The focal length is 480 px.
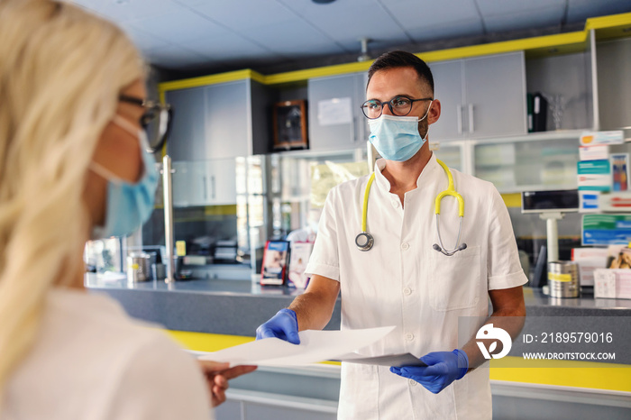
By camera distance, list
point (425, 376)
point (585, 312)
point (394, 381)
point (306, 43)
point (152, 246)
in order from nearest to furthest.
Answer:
point (425, 376) < point (394, 381) < point (585, 312) < point (152, 246) < point (306, 43)

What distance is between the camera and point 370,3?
3.51m

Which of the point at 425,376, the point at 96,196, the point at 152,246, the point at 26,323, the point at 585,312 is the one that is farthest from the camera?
the point at 152,246

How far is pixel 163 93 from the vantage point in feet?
16.9

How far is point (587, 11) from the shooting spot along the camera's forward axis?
3785 mm

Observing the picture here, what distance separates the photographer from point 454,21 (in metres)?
3.93

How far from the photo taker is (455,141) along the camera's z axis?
3.92m

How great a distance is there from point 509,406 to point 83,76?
2.13m

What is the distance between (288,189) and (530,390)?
2.35 metres

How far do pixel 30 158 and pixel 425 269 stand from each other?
3.57 feet

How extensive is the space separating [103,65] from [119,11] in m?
3.58

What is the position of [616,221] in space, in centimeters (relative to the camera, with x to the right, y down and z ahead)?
(152, 6, 243)

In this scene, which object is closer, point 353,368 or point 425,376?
point 425,376

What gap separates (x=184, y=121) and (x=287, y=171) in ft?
6.03

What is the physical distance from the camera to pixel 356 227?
145 centimetres

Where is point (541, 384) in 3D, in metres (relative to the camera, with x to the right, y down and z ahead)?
(0.94, 0.73, 2.00)

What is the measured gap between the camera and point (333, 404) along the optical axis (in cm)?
224

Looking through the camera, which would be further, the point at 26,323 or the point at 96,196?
the point at 96,196

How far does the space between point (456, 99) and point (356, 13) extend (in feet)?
3.80

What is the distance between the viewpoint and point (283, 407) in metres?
2.32

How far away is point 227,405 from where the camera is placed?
2.46 meters

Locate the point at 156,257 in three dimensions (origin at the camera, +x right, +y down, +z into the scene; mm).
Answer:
(-1148, 342, 3467)

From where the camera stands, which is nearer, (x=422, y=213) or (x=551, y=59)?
(x=422, y=213)
